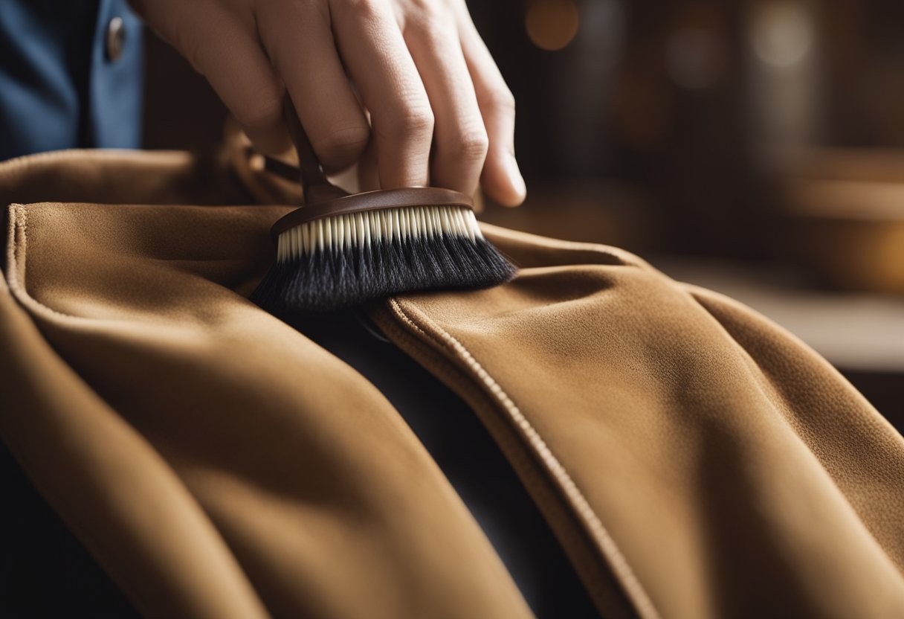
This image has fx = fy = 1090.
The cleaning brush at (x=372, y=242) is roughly 92 mm across.
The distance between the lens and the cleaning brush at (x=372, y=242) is 430 mm.
